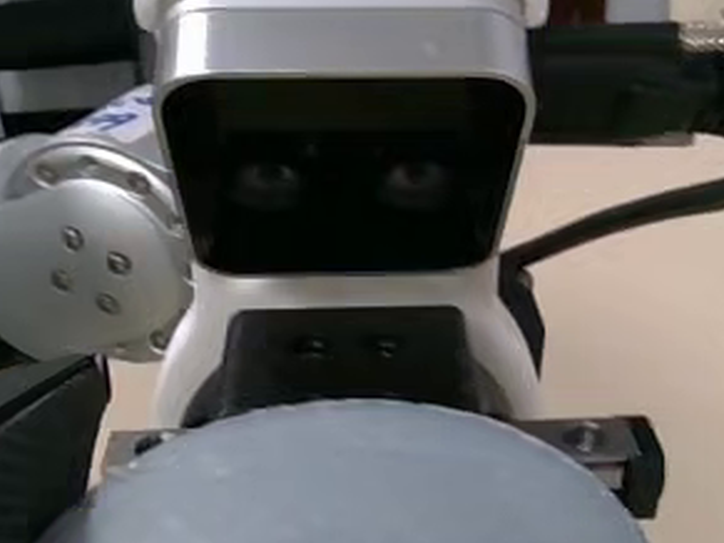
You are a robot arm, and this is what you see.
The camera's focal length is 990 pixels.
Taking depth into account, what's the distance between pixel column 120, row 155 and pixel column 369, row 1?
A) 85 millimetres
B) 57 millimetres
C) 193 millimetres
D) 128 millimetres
D) 128 millimetres
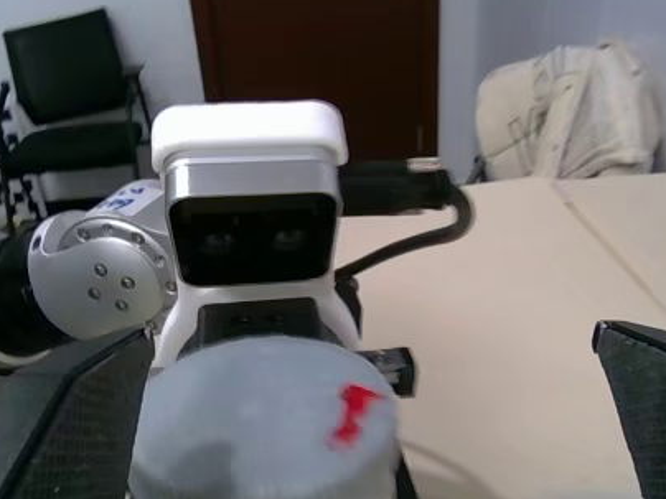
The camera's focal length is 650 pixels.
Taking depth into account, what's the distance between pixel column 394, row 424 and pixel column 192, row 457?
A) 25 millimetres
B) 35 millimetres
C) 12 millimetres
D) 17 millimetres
B) 35 millimetres
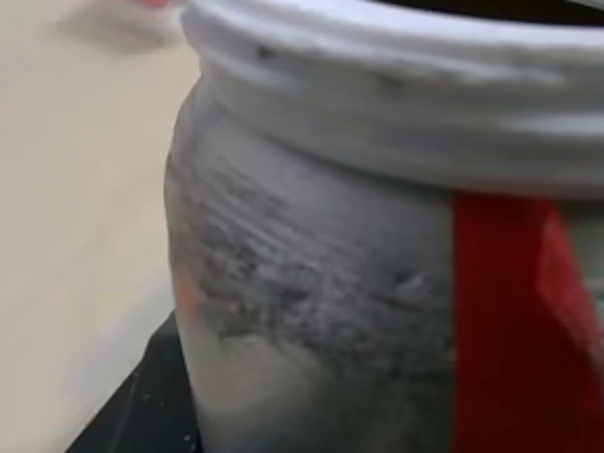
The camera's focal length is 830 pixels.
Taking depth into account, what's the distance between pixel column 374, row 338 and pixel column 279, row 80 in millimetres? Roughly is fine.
18 millimetres
